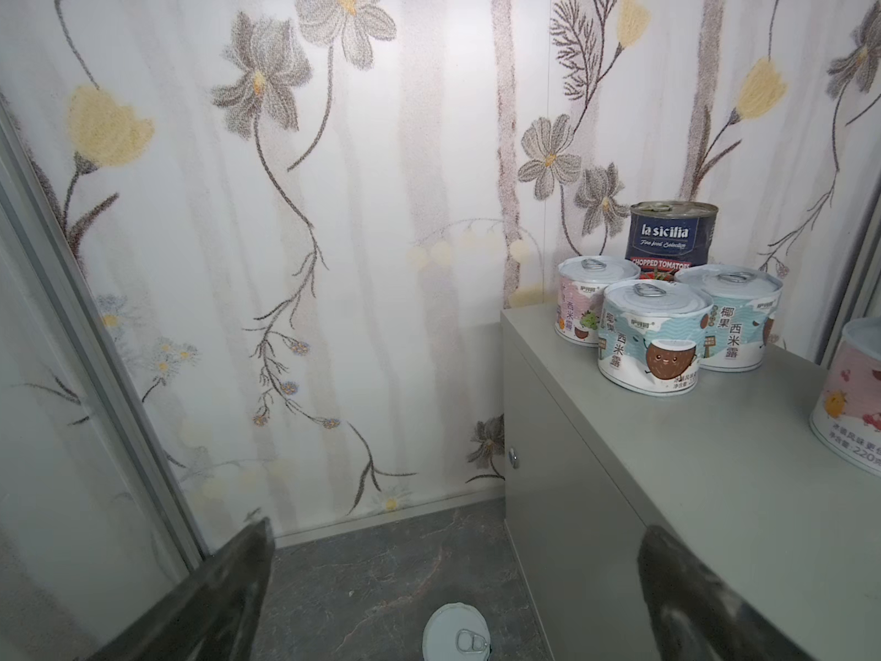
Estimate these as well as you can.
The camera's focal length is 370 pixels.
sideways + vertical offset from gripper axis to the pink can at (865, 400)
You'd move 227 mm to the right and 37 mm down.
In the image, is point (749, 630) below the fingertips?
Yes.
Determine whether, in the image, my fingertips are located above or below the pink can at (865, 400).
In the image, the fingertips are below the pink can at (865, 400).
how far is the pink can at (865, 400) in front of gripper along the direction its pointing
Estimated 99 mm.
